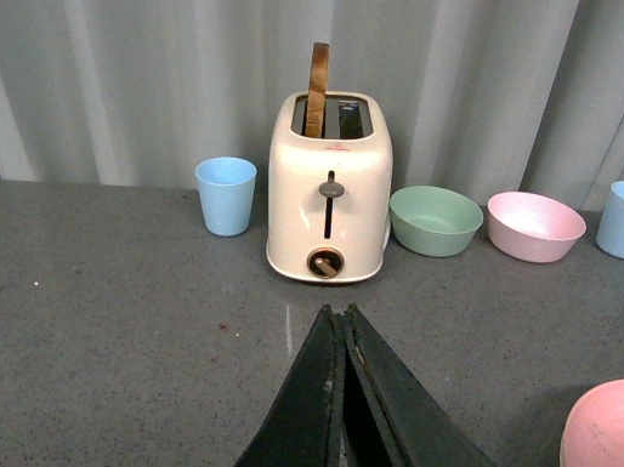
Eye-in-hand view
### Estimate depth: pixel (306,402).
Approximately 2.8 inches.

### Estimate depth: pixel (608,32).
Approximately 23.0 inches.

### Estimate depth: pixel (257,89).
Approximately 26.8 inches.

